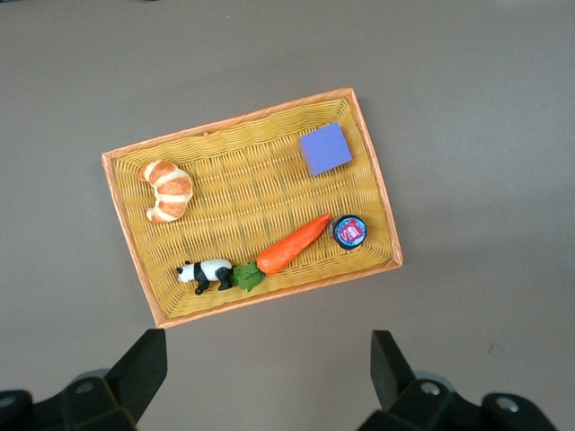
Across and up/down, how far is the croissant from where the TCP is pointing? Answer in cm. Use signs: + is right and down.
(-17.3, -8.4)
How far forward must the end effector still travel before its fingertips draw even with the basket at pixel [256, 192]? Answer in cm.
42.7
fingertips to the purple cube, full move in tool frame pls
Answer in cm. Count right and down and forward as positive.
(+6.1, -14.0, +36.7)
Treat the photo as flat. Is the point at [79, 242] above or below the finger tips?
above
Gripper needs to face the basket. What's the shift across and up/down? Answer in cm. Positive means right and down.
(-4.7, -7.0)
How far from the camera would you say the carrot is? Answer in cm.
55.2
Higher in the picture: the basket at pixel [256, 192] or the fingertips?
the basket at pixel [256, 192]
